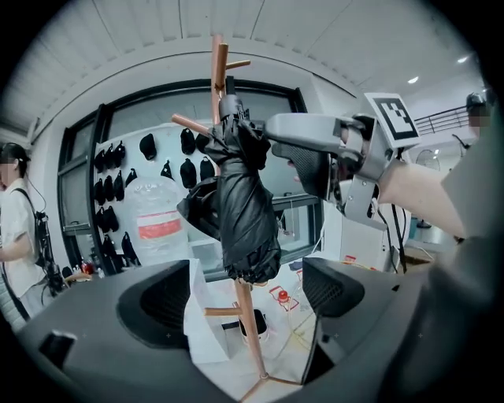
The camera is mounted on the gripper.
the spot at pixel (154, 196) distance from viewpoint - 41 centimeters.
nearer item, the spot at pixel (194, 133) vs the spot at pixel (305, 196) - The spot at pixel (194, 133).
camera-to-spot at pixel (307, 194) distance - 124 centimeters.
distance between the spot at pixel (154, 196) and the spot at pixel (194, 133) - 87 centimeters.
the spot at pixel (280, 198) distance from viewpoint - 115 centimeters.
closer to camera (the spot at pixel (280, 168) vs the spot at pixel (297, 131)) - The spot at pixel (297, 131).
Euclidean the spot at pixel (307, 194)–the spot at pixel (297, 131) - 128 centimeters.
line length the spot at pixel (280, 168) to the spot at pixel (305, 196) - 41 centimeters.
